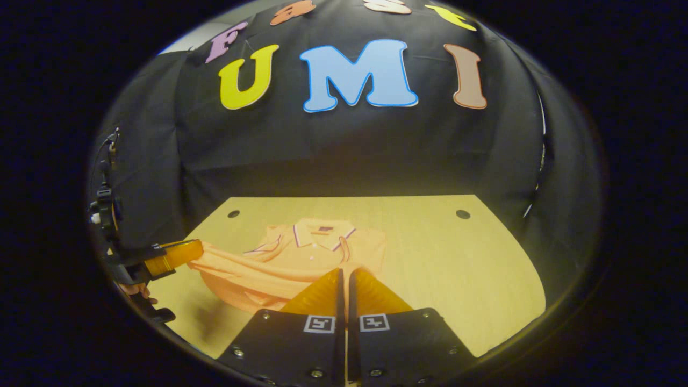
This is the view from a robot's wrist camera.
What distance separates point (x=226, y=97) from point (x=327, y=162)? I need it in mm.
They're about 544 mm apart.
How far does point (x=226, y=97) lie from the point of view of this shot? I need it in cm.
44.7 cm from the camera.
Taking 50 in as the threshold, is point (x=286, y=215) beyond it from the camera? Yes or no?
No.
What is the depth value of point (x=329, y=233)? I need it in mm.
Point (x=329, y=233) sits about 464 mm away.
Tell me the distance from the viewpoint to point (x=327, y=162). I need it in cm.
I'd estimate 56.2 cm.
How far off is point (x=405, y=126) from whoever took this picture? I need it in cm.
About 45.8 cm from the camera.
